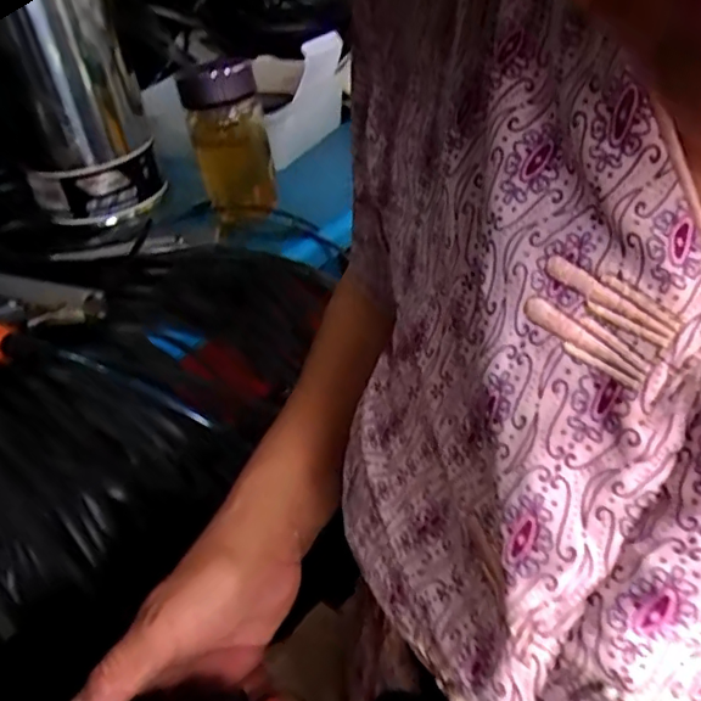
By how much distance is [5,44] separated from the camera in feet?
2.026

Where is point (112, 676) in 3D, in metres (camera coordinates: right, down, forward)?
(-0.107, 0.147, 0.309)

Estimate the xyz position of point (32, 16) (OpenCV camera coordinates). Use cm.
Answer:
(-29.8, -31.3, 64.0)

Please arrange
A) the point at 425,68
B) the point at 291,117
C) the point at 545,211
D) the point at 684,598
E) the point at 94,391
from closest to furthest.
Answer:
1. the point at 684,598
2. the point at 545,211
3. the point at 425,68
4. the point at 94,391
5. the point at 291,117

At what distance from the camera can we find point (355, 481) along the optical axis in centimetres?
28.9

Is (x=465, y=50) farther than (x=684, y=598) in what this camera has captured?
Yes

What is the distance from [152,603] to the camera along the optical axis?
12.76 inches

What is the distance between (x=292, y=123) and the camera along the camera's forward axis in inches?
33.36

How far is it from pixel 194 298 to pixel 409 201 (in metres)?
0.412

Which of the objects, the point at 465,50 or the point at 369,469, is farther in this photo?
the point at 369,469

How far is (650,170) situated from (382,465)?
147mm

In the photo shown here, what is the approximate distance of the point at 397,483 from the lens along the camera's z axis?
0.846ft

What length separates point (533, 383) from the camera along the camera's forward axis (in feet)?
0.585

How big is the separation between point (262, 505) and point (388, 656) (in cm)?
9.5

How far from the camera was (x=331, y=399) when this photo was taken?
383 mm

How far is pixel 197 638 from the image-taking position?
0.324 metres

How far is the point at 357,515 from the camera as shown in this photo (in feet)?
0.926

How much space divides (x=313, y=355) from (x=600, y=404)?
0.260m

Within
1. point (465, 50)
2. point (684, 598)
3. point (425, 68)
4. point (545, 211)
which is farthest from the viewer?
point (425, 68)

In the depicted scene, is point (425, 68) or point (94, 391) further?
point (94, 391)

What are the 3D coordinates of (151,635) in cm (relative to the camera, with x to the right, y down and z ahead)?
(-9.2, 13.2, 31.5)

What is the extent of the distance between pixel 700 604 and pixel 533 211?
0.340 ft

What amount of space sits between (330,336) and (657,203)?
0.869ft
